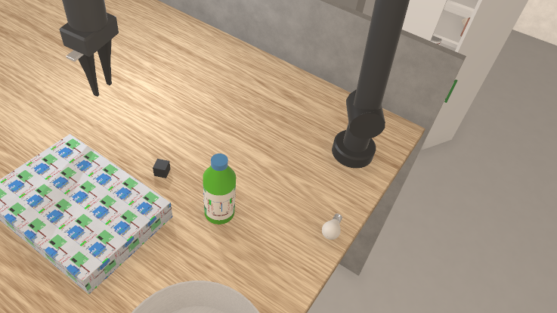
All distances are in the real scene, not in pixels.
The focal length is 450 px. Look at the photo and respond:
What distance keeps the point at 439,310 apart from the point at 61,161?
1.38 metres

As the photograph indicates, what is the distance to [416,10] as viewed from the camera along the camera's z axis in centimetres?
194.7

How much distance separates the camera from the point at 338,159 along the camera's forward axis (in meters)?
1.02

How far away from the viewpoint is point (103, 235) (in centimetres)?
79.1

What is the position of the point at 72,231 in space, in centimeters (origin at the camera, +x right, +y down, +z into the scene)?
(-36.2, 13.2, 79.0)

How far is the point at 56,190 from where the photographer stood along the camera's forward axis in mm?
844

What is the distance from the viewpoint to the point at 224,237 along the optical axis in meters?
0.87

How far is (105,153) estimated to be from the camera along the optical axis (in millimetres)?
980

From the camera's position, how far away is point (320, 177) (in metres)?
0.99

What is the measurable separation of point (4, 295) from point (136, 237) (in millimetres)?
229

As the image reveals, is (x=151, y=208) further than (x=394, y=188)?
No

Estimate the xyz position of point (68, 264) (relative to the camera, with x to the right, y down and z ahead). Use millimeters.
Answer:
(-350, 179, 749)

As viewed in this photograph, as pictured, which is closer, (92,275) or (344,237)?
(92,275)

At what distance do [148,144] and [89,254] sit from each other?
31.5 cm

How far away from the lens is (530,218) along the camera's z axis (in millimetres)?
1975

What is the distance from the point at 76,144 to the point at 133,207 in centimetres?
20.9

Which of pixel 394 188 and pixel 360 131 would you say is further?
pixel 394 188
